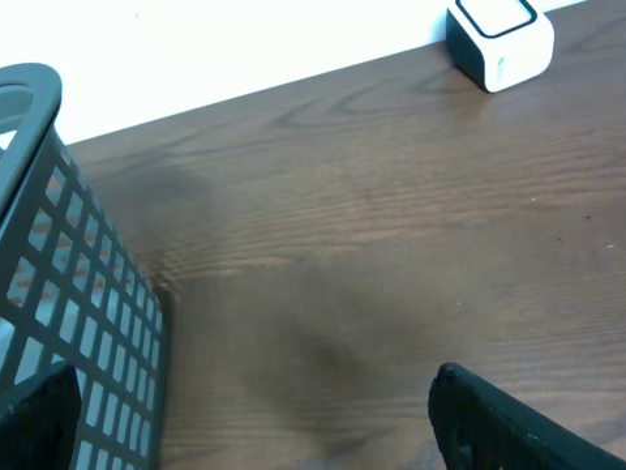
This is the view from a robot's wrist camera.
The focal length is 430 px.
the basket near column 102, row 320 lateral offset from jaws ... left: 4.2 in
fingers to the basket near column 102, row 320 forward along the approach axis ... 6.9 in
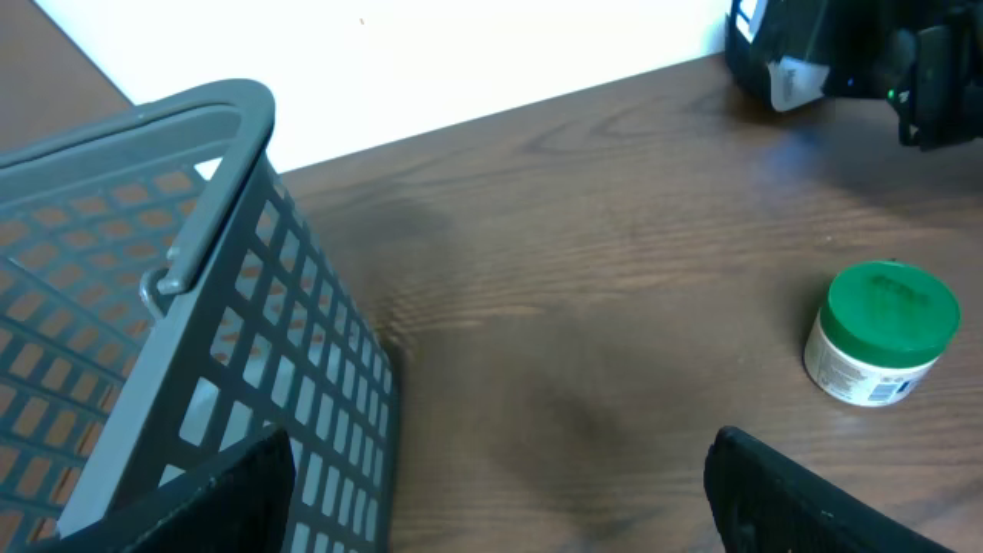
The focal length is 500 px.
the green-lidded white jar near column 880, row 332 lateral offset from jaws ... right: 9.0 in
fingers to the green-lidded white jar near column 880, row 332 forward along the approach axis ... 7.0 in
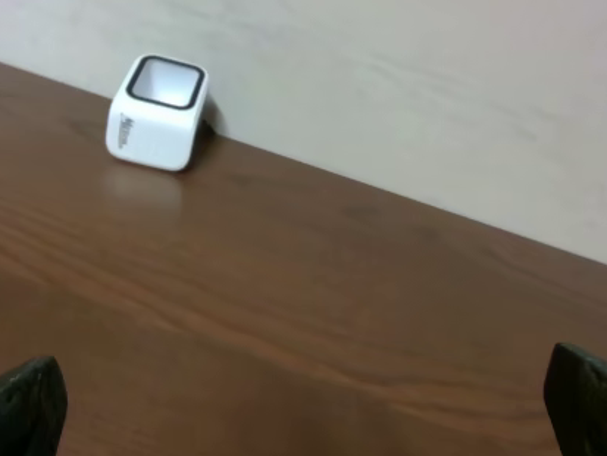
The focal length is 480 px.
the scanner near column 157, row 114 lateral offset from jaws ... left: 5.6 in
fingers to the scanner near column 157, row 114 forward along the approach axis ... 16.0 in
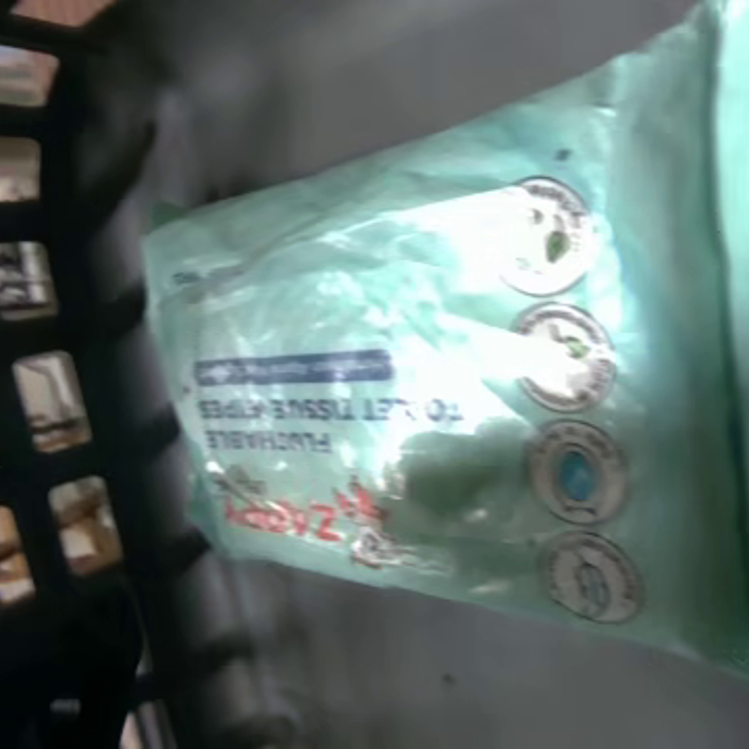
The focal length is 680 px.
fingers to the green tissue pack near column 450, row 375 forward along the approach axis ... 0.6 in
